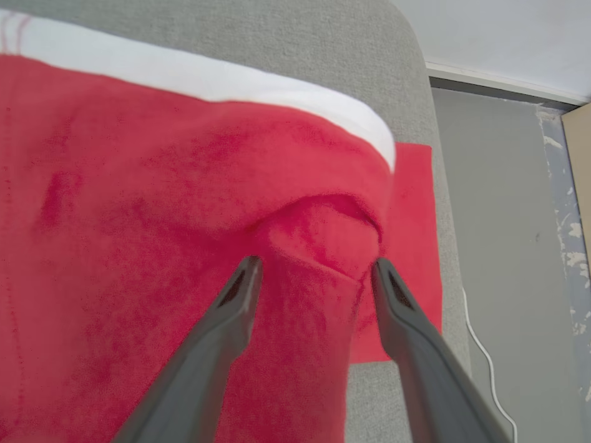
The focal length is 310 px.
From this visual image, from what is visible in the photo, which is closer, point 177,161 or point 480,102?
point 177,161

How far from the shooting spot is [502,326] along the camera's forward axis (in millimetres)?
734

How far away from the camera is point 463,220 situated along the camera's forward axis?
742mm

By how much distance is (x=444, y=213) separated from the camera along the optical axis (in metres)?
0.251

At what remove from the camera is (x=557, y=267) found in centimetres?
80.1

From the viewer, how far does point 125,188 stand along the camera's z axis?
7.10 inches

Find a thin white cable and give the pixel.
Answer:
[492, 371]

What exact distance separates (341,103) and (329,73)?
39mm

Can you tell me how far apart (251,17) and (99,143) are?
0.150 metres

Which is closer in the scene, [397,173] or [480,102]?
[397,173]

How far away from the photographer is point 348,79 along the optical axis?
25.3 centimetres

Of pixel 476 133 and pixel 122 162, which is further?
pixel 476 133

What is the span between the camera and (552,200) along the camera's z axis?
0.829 meters

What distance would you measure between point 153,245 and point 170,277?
0.022 meters

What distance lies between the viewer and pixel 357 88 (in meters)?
0.254

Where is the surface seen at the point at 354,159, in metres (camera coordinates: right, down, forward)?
(0.037, -0.039, 0.193)

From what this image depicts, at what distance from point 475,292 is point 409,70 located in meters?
0.641

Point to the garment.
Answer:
(107, 215)

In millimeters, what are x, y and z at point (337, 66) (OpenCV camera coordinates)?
(35, -129, 253)
